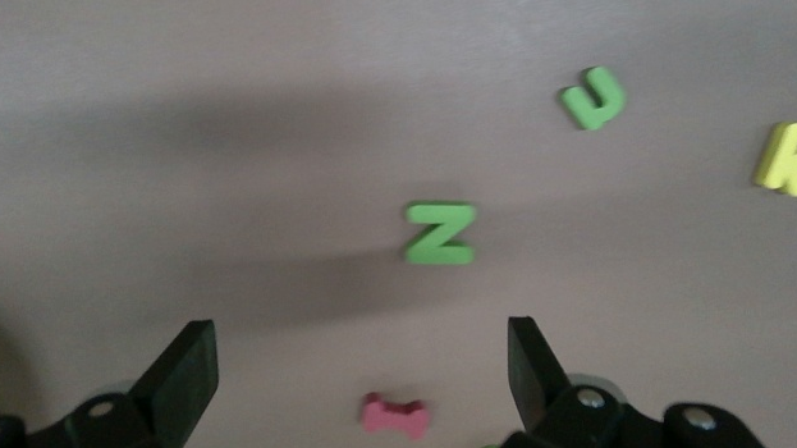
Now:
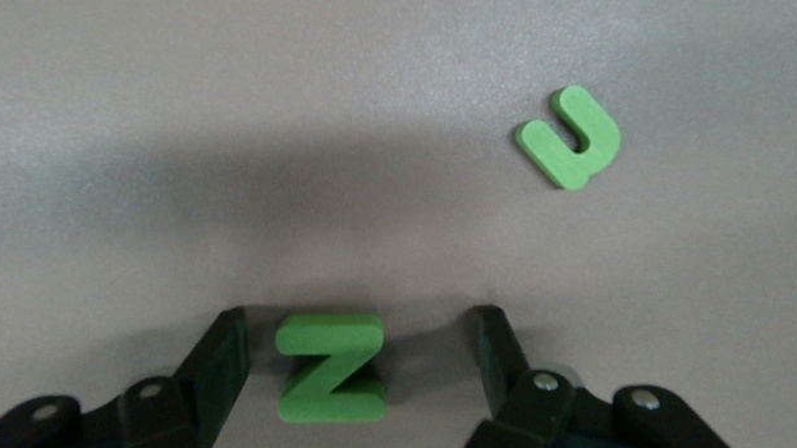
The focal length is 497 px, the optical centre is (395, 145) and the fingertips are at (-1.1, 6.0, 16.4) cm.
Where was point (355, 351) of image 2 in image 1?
[457, 221]
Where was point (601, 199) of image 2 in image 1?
[612, 136]
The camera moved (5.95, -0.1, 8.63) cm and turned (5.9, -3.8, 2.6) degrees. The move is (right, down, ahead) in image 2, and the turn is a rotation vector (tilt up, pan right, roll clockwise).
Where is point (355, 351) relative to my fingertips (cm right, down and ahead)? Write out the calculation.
In image 1: (457, 221)
Lens distortion: small
Corrected for the turn = (457, 221) rotated by (-5.9, 3.8, -2.6) degrees = (497, 272)
Shift in x = 497 − 355 = 142 px
Pixels from centre = 497 − 395 = 102 px
Depth = (focal length × move right − pixels from centre × move ahead) / shift = (497 × 5.95 − 102 × 8.63) / 142 = (2957.15 − 880.26) / 142 = 2076.89 / 142 = 14.6 cm
Right of the camera = (x − centre x) × depth / focal length = (355 − 395) × 14.6 / 497 = -1.2 cm
Down from the camera = (y − centre y) × depth / focal length = (351 − 145) × 14.6 / 497 = 6.1 cm
Offset = (right, down, depth) − fingertips = (-1.2, 6.1, 14.6) − (-1.1, 6.0, 16.4) = (-0.1, 0.1, -1.8) cm
If I closed now, would that point be between the fingertips? yes
